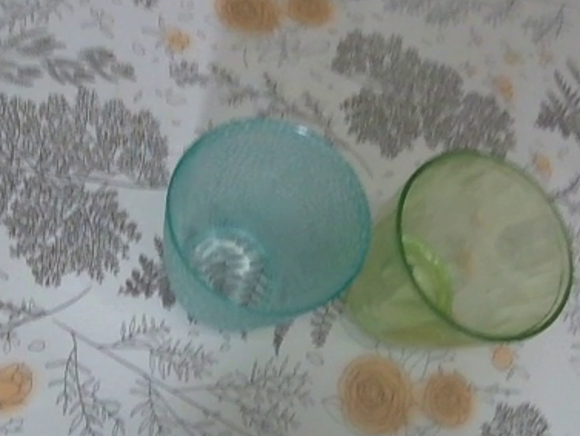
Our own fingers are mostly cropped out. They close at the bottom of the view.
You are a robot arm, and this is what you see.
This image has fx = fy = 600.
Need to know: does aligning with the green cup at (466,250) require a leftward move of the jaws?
no
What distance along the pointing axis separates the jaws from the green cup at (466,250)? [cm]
The green cup at (466,250) is 20.0 centimetres ahead.
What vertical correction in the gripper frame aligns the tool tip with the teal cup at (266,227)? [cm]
In gripper coordinates, the vertical correction needed to align with the teal cup at (266,227) is 6.6 centimetres down.
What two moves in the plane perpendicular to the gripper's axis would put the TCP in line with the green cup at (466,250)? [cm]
You'd move 9.4 centimetres to the right and 8.1 centimetres down.
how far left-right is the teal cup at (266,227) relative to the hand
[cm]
Looks like 0.9 centimetres to the left.
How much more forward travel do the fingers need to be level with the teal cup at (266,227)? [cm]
It's 19.7 centimetres.
